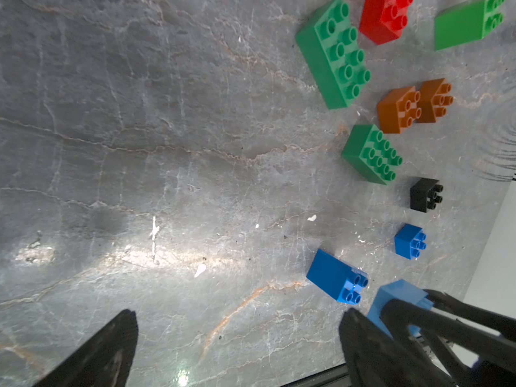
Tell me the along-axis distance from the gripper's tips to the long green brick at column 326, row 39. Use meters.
0.116 meters or so.

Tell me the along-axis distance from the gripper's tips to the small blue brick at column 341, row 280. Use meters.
0.081 meters or so.

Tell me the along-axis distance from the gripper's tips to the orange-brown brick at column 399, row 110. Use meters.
0.157 meters or so.

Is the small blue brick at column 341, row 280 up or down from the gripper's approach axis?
In the end effector's frame, pointing straight at the small blue brick at column 341, row 280 requires the gripper to move down.

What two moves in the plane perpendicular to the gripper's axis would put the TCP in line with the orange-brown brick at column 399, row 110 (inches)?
Go 6.2 inches to the right and 2.5 inches up.

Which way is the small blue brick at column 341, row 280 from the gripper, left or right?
Right, as far as I can tell.

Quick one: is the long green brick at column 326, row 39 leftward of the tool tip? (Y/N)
N.

